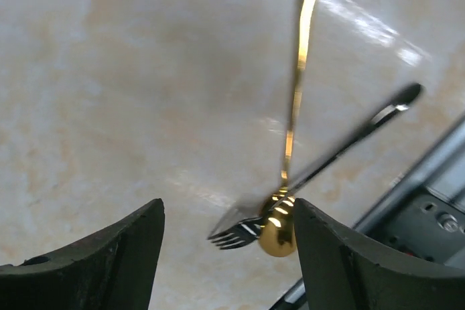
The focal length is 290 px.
The gold spoon @ (278, 244) — how far ahead of the fingertips along the approach axis in inches? No need to be exact.
Answer:
1 in
Should the TCP slide left or right to align with the gold spoon @ (278, 244)?
Answer:
right
